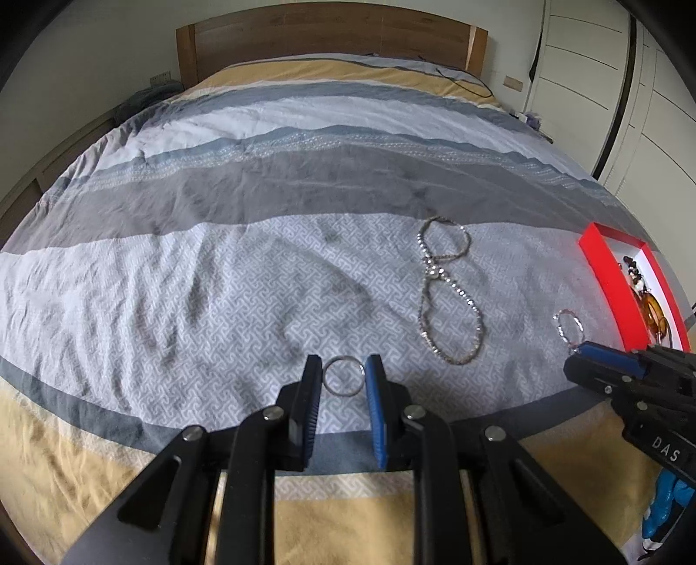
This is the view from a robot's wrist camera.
Quick check: how far is the spot at <516, 263> from the spot at <438, 324>? Answer in millimetres.
119 mm
What's the straight distance from the spot at <463, 90> over to the spot at <550, 422>? Answer in millimetres.
1377 mm
What distance is there between the spot at <195, 249> and the spot at <483, 406>? Answer in millimetres.
247 mm
how far away is the spot at <488, 309> from the camera in this shot
Answer in millimetres.
181 mm
From where this photo was taken, how far away is the spot at <516, 263>? Answer in millimetres.
213 mm
Tell which is farther away: the spot at <463, 90> or the spot at <195, 249>.
the spot at <463, 90>
